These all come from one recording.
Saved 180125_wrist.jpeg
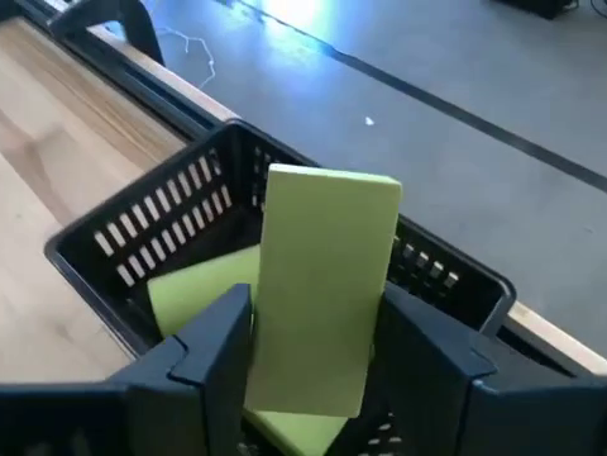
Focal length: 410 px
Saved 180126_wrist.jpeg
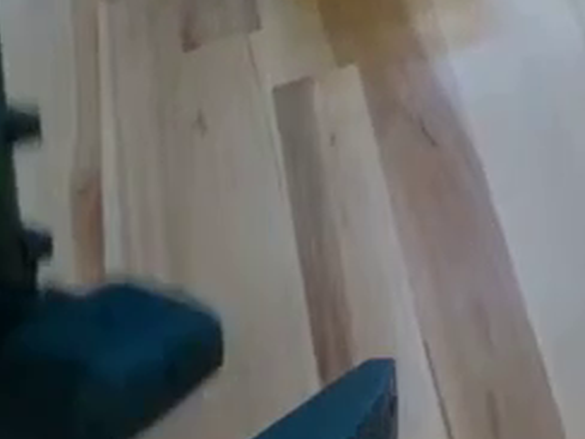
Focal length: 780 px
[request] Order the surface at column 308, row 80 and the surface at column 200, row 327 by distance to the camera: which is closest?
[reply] surface at column 200, row 327
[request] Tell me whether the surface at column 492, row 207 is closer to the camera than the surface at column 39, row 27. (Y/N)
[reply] Y.
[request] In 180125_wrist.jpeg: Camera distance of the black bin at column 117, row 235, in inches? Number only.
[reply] 7.6
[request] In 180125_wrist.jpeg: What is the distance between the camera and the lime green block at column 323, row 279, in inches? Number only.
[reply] 3.8
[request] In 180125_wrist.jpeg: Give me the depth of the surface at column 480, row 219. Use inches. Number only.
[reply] 56.2
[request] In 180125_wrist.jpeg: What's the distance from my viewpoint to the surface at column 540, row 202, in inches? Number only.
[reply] 58.3
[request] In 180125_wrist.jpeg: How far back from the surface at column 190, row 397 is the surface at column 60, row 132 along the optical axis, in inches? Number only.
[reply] 9.2
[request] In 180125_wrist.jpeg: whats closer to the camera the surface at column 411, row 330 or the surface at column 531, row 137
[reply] surface at column 411, row 330
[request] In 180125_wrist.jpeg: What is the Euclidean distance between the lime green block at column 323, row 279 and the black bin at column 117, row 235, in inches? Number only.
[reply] 5.4
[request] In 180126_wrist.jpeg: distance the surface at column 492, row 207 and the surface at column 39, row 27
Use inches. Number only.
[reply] 11.1
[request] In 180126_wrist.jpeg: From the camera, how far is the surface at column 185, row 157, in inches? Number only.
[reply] 15.7
